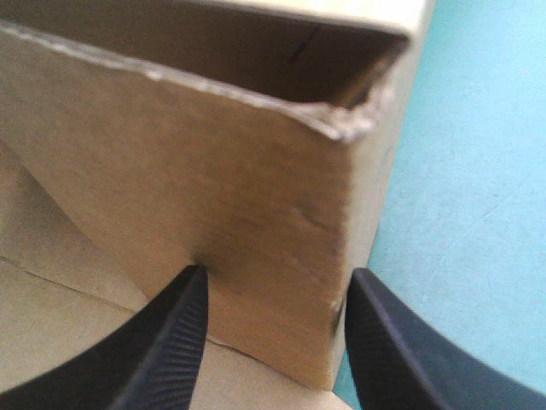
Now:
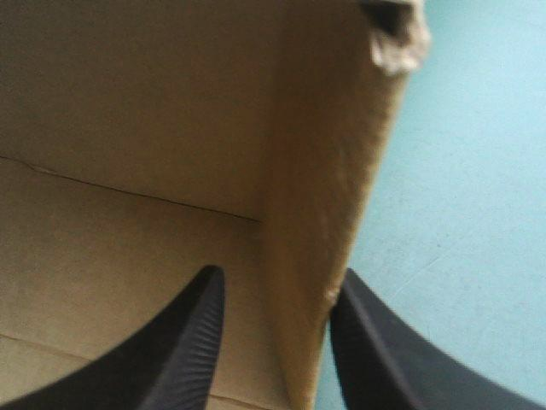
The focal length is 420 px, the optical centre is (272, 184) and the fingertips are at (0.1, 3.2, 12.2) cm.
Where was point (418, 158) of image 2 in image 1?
[468, 108]
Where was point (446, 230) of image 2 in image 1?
[503, 179]
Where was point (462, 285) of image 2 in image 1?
[523, 234]
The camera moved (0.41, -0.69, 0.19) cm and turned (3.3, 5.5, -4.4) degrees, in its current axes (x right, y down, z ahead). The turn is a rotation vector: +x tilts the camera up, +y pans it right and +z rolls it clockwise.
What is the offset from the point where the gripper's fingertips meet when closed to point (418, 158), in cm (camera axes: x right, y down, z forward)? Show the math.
Match in image 1: (468, 108)
Lens distortion: small, but the shift is too small to rely on once the turn is undone
Depth by eye ≈ 30.0 cm
Right of the camera = (x − centre x) × depth ÷ focal length = (418 − 272) × 30.0 ÷ 420 = 10.4 cm
Down from the camera = (y − centre y) × depth ÷ focal length = (158 − 184) × 30.0 ÷ 420 = -1.9 cm
Offset = (right, down, depth) − fingertips = (10.4, -1.9, 30.0) − (0.1, 3.2, 12.2) = (10.3, -5.1, 17.8) cm
Between the fingers? no
